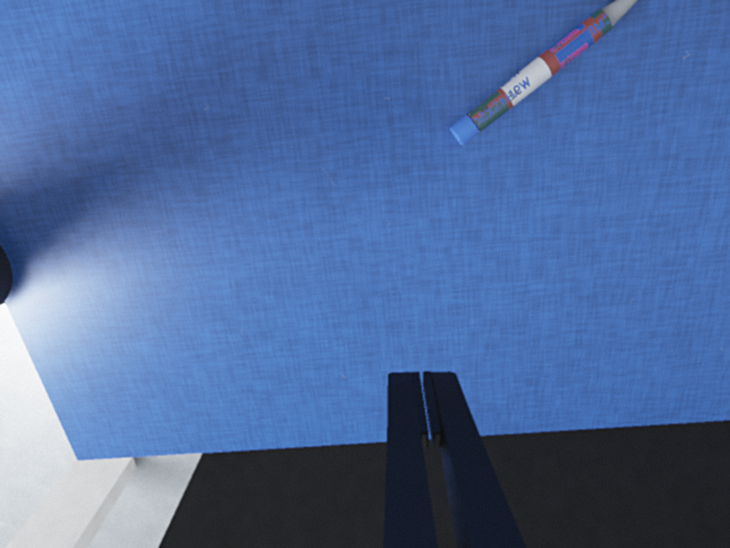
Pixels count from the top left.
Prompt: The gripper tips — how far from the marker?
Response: Looks like 24.1 centimetres.

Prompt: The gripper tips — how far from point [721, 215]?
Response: Looks like 32.8 centimetres.

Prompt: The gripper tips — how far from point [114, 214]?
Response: Looks like 30.4 centimetres.

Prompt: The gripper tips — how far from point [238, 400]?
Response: Looks like 32.3 centimetres.

